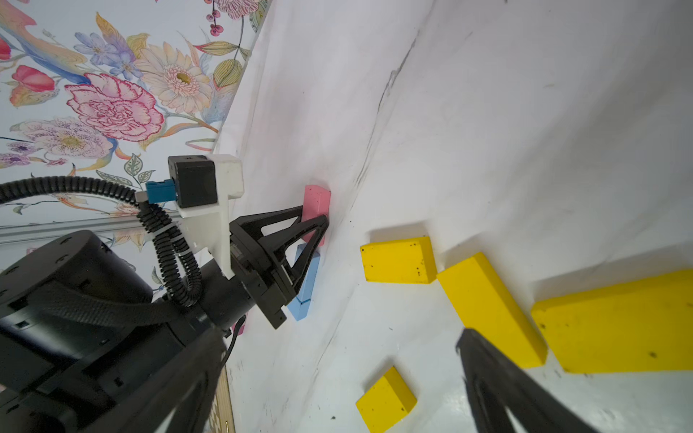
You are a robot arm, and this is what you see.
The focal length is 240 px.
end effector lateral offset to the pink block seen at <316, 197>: Left 2.6 centimeters.
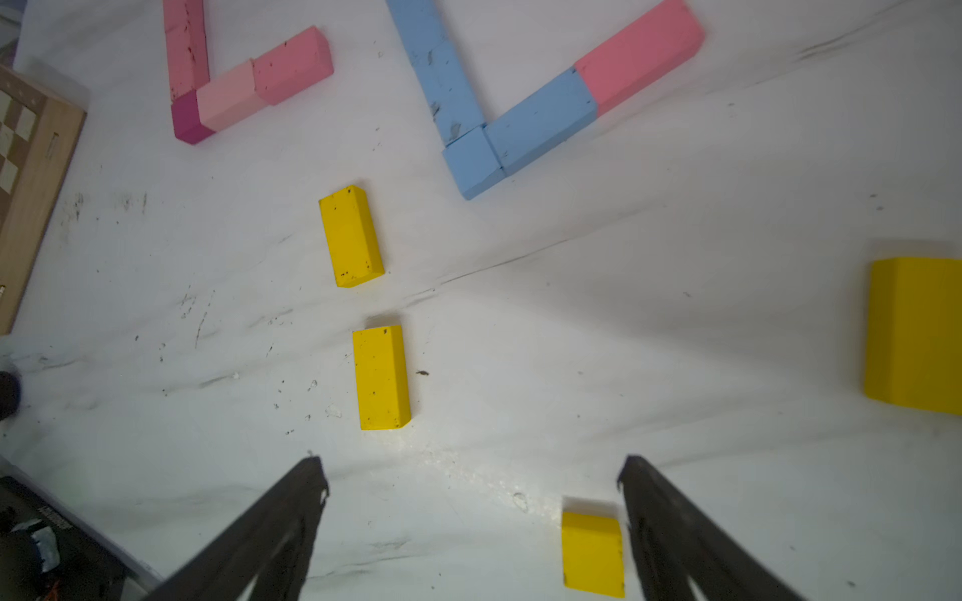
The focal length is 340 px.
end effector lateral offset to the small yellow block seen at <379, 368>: Left 6.0 centimeters.
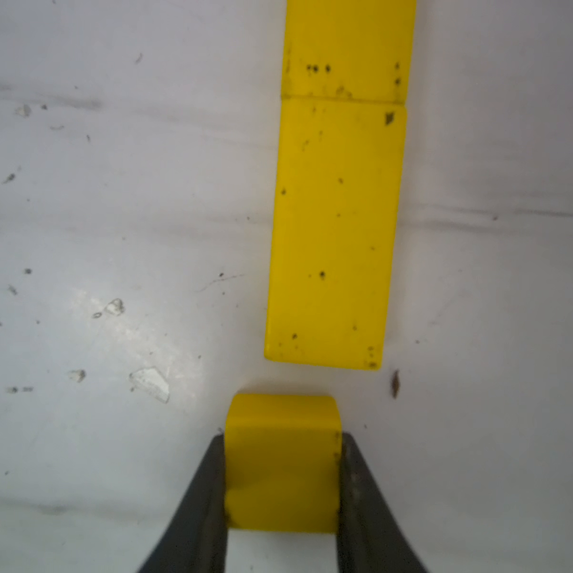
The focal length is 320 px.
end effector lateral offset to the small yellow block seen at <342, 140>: Right 1.4 centimeters.
